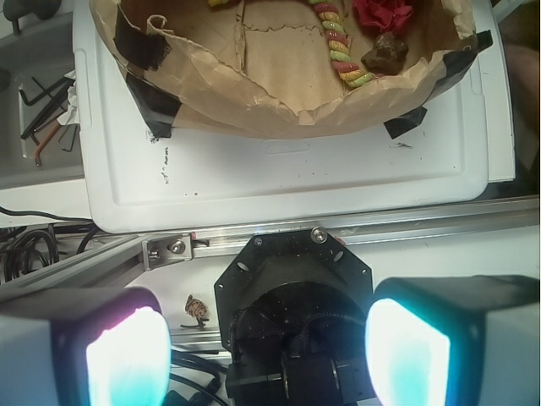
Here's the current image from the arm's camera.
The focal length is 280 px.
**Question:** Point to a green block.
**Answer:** This photo doesn't show any green block.

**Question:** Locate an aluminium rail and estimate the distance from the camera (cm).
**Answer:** x=228, y=244, 29.4 centimeters

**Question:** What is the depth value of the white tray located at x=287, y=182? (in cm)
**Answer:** The camera is 28.2 centimeters from the white tray located at x=287, y=182.

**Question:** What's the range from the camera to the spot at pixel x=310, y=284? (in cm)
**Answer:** Estimated at 20.0 centimeters.

